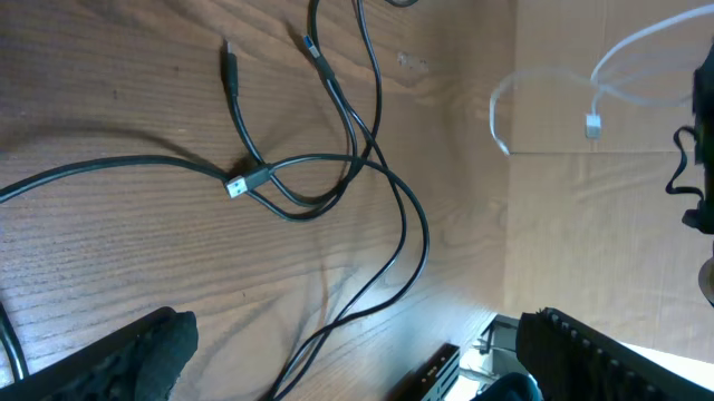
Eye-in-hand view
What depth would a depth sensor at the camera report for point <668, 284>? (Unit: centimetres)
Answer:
71.7 cm
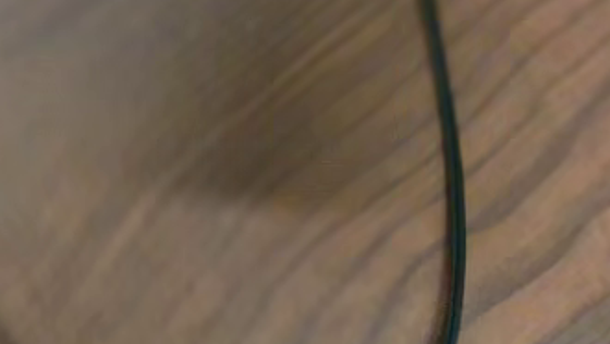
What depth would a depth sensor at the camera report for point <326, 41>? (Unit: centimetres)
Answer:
21.8 cm
